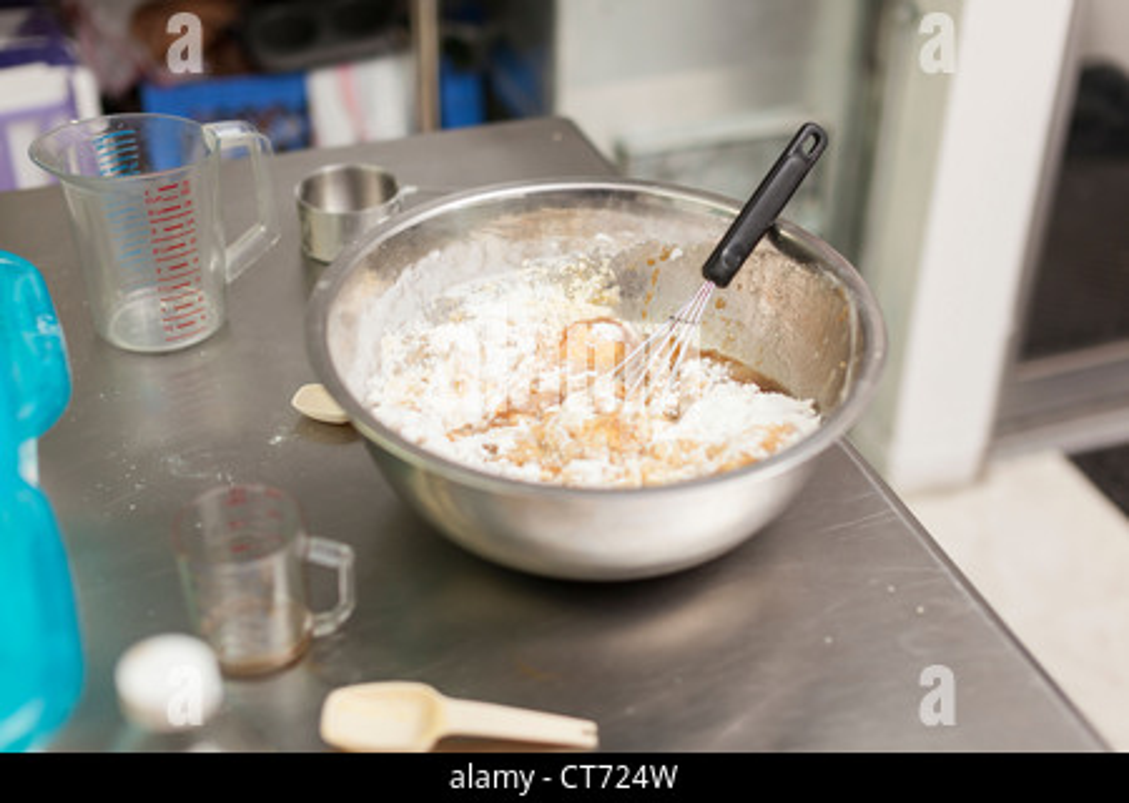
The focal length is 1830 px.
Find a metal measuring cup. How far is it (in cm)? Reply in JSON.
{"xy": [344, 207], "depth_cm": 122.8}
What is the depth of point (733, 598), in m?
0.938
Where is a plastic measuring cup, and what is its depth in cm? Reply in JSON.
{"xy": [156, 222], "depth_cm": 108.3}
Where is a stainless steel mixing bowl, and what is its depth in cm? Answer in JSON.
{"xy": [641, 237], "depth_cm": 108.1}
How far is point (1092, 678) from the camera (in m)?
1.559
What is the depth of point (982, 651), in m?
0.909
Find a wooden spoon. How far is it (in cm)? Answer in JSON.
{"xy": [435, 721], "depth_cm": 86.2}
